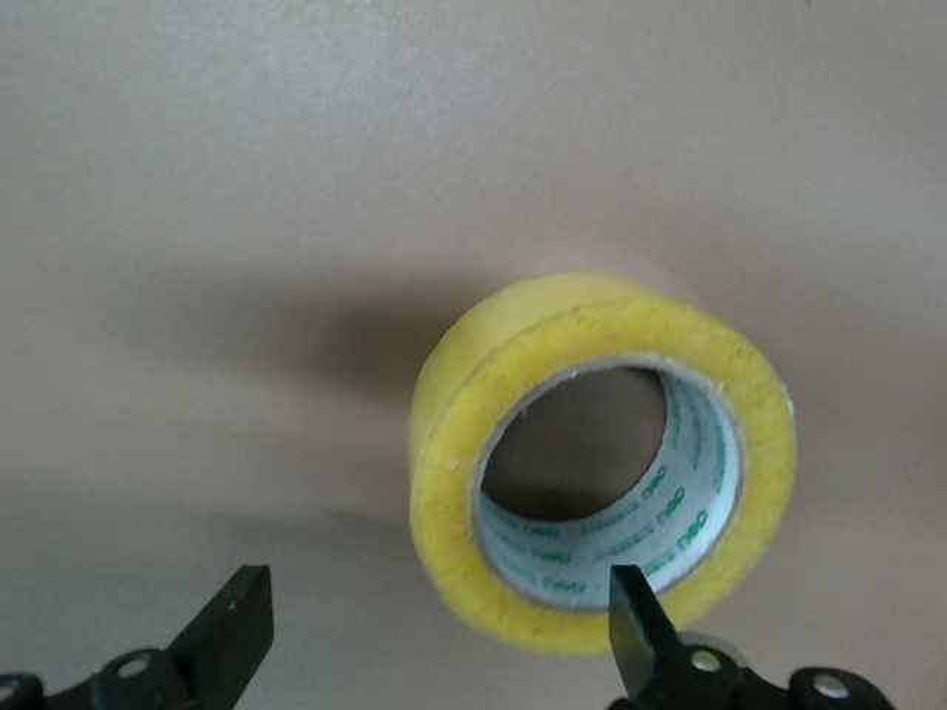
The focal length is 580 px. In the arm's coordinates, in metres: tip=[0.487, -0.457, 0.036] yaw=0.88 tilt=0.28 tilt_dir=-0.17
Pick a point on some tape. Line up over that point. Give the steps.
Tape: pixel (524, 580)
Spot straight below the gripper: (442, 578)
Offset right in the image ≈ 0.023 m
Offset up in the image ≈ -0.002 m
Image right, in the arm's axes = (cos(yaw), sin(yaw)) = (cos(0.88), sin(0.88)) = (0.637, 0.771)
Image up, in the arm's axes = (-sin(yaw), cos(yaw)) = (-0.771, 0.637)
Move = offset right · image right + offset up · image up = 0.023 · (0.637, 0.771) + (-0.002) · (-0.771, 0.637) = (0.016, 0.016) m
Goal = tip + move = (0.487, -0.457) + (0.016, 0.016) = (0.503, -0.441) m
Length of the move = √(0.016² + 0.016²) = 0.023 m
Lined up before the move (within 0.02 m)? 0.023 ≥ 0.02, so no
